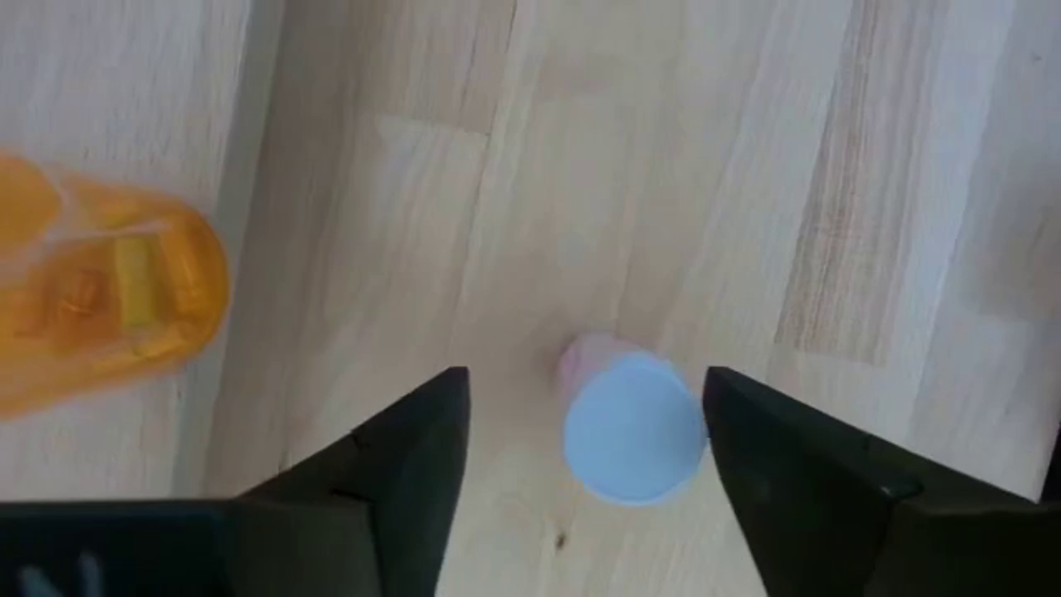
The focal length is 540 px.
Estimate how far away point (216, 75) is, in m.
0.110
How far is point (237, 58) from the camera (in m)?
0.110
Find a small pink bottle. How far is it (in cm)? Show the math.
Location: (630, 427)
Edge pixels: (566, 424), (702, 411)
Span in pixels = √((702 - 566)² + (424 - 411)²) = 137 px
Physical span ≈ 2.5 cm
Depth = focal length · physical span / span in pixels = 540 · 2.5 / 137 = 9.9 cm
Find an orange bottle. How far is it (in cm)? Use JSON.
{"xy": [100, 307], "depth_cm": 9.2}
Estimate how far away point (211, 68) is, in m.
0.110
